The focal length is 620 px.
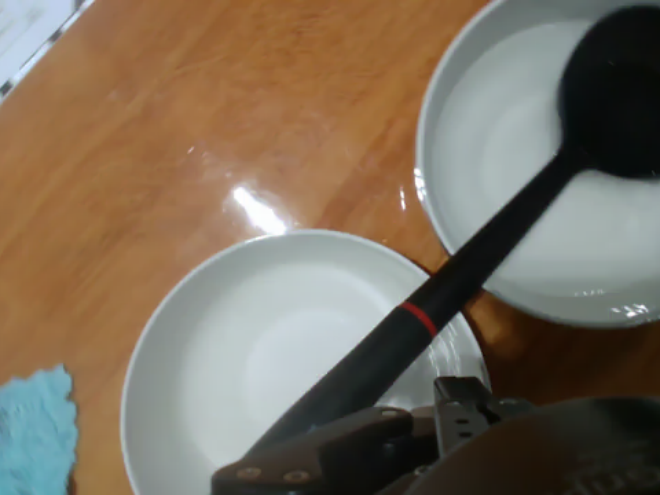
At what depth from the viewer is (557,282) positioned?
0.33 m

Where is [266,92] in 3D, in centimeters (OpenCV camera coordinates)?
(-4.0, -9.6, 38.8)

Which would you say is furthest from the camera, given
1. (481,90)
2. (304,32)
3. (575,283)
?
(304,32)

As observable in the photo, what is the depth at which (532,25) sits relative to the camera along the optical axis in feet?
1.17

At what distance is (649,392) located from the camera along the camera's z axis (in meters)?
0.38

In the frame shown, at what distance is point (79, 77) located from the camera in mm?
395

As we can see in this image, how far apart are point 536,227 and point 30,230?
0.31 m

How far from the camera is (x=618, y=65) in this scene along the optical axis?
1.108 feet

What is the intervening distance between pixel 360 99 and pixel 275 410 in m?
0.20

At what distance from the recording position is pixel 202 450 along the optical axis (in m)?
0.35

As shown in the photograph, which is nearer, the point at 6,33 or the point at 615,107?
the point at 615,107

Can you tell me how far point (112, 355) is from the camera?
0.39 m

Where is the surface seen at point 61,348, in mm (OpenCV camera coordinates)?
(-167, 63, 394)

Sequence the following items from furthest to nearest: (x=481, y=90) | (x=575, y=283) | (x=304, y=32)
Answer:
(x=304, y=32) → (x=481, y=90) → (x=575, y=283)

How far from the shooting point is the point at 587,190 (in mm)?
360

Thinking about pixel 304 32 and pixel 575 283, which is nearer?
pixel 575 283

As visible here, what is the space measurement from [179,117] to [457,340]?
21.8 cm

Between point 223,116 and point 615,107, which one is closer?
point 615,107

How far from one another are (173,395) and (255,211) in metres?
0.12

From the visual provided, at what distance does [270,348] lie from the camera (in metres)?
0.37

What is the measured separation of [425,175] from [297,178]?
8.6cm

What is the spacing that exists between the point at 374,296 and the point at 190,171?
139mm

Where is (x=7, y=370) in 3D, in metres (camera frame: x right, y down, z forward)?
(-0.200, 0.077, 0.396)
